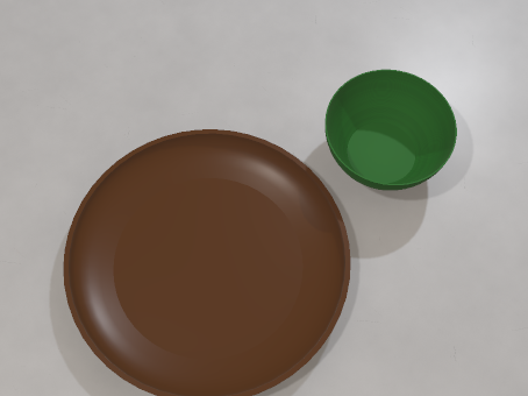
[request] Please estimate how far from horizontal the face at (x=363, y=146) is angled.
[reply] 0 deg.
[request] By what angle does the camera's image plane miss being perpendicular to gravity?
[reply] 23 deg.
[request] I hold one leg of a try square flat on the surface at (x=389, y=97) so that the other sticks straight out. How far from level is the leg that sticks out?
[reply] 28 deg.
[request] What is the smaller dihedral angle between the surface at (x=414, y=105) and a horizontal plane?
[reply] 63 deg.
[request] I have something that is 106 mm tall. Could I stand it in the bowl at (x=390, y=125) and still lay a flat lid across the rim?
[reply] No.
